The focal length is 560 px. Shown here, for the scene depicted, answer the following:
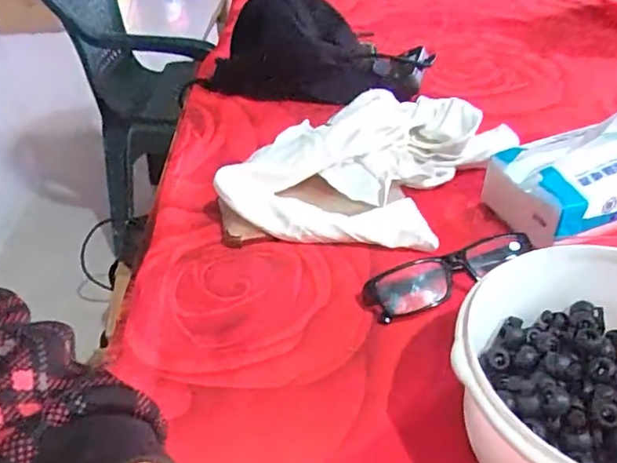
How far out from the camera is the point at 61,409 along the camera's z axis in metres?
0.219

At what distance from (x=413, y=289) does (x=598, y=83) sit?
1.692 ft

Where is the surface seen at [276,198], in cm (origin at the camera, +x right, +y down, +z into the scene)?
(-2.7, -2.9, 47.8)

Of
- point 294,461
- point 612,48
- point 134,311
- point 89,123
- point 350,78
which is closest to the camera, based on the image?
point 294,461

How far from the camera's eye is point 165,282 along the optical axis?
422 millimetres

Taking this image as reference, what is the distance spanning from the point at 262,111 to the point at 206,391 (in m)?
0.421

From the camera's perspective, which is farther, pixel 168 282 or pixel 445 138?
pixel 445 138

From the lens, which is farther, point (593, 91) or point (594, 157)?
point (593, 91)

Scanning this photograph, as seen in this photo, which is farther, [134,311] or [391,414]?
[134,311]

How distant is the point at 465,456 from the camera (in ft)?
0.995

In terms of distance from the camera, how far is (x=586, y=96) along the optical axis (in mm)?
708

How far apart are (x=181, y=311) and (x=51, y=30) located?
7.071 ft

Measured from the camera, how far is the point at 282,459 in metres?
0.315

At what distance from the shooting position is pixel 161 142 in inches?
40.42

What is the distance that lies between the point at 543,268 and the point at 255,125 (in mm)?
431

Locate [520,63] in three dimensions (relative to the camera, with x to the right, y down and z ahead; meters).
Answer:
(0.302, -0.239, 0.776)

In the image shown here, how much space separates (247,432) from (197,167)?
301mm

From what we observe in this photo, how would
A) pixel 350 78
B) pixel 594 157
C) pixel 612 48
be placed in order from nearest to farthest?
1. pixel 594 157
2. pixel 350 78
3. pixel 612 48

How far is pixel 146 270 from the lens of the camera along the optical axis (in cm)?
42.9

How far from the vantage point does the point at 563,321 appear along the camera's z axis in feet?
1.139

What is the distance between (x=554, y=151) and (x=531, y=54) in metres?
0.400

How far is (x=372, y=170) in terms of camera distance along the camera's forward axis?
507mm

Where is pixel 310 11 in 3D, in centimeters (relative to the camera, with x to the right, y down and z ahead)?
(0.3, -26.6, 67.2)
